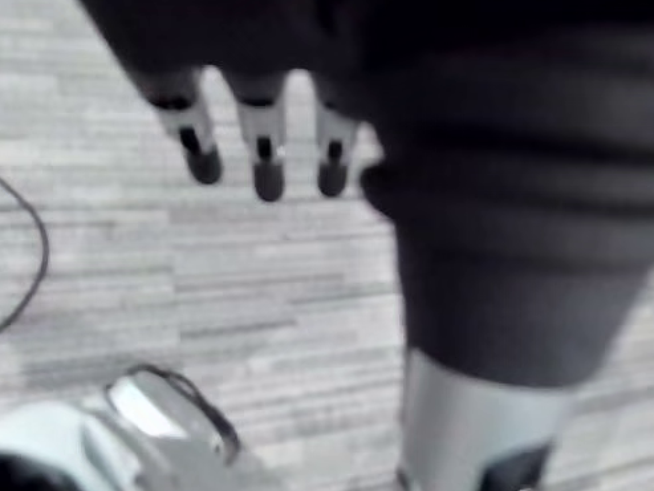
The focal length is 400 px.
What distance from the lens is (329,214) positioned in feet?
2.315

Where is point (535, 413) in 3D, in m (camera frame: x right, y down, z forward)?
(0.032, 0.025, 0.060)

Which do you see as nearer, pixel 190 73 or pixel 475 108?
pixel 475 108

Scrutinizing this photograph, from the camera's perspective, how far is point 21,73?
0.620 meters

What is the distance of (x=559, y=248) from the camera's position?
0.051 meters

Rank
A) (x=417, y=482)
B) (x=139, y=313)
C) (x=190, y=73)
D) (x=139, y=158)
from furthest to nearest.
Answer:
(x=139, y=158)
(x=139, y=313)
(x=190, y=73)
(x=417, y=482)

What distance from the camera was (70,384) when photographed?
535 millimetres

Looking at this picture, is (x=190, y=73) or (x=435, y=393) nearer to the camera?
(x=435, y=393)

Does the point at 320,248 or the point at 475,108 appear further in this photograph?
the point at 320,248

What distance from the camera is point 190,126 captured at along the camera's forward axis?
0.143 m

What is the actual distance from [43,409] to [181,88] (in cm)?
14.9

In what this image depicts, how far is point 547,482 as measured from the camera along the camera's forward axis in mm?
688

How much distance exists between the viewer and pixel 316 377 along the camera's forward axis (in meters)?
0.626

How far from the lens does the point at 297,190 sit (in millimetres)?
700

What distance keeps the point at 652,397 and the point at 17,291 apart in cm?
112.8

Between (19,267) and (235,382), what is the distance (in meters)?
0.343

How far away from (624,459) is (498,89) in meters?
0.971

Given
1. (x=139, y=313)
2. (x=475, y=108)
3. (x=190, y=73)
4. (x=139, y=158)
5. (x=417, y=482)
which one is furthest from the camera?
(x=139, y=158)

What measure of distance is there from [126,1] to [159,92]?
0.126 feet

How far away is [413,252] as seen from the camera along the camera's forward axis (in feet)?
0.200

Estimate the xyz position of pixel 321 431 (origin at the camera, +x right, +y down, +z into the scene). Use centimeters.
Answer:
(-0.8, 28.9, 60.6)

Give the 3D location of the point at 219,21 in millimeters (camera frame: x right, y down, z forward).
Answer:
(-20, -41, 76)

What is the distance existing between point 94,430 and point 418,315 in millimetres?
171
